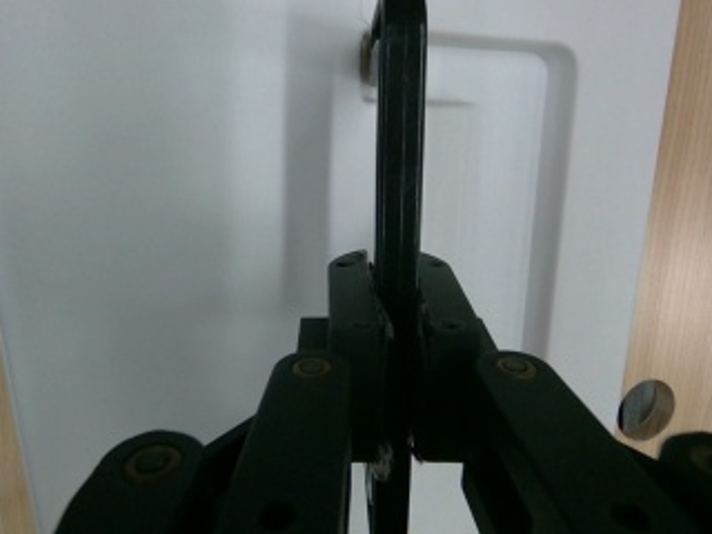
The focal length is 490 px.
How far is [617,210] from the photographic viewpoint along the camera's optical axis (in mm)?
312

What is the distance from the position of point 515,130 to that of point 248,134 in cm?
15.5

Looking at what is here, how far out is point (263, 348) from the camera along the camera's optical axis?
0.942 feet

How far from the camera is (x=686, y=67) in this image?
31.2 centimetres

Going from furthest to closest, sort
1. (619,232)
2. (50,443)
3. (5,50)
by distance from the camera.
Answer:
1. (619,232)
2. (50,443)
3. (5,50)

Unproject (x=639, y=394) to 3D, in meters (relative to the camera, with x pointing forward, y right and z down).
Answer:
(0.358, 0.209, 0.094)

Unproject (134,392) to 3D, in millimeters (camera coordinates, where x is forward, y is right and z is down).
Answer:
(276, -128, 73)

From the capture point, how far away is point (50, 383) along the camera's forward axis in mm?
266

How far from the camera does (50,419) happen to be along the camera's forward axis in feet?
0.883

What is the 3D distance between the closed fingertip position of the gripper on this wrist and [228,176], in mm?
178

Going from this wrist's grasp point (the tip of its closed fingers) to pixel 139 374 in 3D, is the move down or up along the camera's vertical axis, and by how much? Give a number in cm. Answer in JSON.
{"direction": "down", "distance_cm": 5.6}

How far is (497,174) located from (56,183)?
0.803 feet

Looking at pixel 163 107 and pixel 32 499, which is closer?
pixel 163 107

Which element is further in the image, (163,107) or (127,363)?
(127,363)

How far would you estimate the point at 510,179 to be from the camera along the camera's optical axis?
0.965 ft

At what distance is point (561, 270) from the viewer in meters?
0.312

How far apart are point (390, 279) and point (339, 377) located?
2.4 centimetres

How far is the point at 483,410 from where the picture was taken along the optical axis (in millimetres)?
71

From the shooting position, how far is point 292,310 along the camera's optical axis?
0.285 meters

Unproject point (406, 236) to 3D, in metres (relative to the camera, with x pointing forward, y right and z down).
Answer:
(0.086, 0.009, -0.005)

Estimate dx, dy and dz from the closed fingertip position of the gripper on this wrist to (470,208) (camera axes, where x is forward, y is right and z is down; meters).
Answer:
(0.181, 0.063, -0.042)

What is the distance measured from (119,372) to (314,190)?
0.501 feet

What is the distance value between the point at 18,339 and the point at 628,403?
401 mm

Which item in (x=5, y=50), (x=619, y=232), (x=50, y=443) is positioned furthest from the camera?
(x=619, y=232)

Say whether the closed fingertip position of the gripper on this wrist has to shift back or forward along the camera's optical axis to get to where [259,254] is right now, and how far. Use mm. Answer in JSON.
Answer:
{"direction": "forward", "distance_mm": 163}

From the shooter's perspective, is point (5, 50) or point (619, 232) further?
point (619, 232)

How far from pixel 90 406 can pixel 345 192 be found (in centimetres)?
19.1
